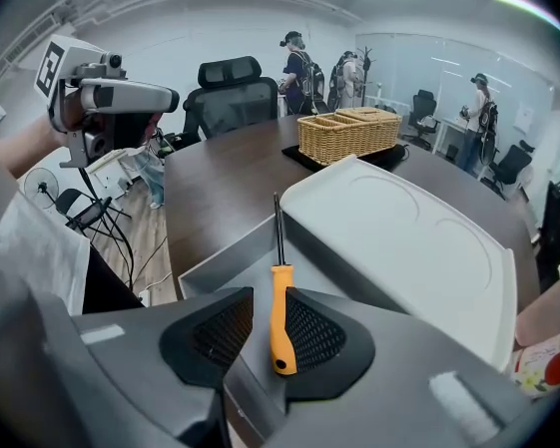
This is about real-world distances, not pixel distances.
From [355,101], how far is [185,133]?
312.6 centimetres

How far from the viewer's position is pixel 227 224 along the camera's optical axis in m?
0.23

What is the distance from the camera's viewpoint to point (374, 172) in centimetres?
17.1

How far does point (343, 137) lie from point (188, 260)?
0.38 metres

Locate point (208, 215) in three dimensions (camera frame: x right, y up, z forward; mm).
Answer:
(-130, 15, 253)

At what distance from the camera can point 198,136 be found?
1.65 m

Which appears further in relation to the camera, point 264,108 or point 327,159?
point 264,108

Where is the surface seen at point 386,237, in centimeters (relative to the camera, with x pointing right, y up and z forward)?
(9.0, -1.3, 11.3)

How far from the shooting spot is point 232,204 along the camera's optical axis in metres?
0.27

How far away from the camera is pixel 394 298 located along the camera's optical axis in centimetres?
8.5

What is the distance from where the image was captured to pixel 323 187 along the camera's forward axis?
160mm

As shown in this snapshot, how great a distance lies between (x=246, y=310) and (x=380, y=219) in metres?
0.14

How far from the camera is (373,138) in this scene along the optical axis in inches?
12.63

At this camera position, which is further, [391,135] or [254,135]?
[254,135]

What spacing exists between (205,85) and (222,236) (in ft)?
2.91

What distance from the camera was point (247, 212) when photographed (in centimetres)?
25.1

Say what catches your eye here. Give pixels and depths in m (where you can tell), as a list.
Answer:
- open grey box (238,253): 0.148 m
- screwdriver (280,309)

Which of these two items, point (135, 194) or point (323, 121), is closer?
point (323, 121)
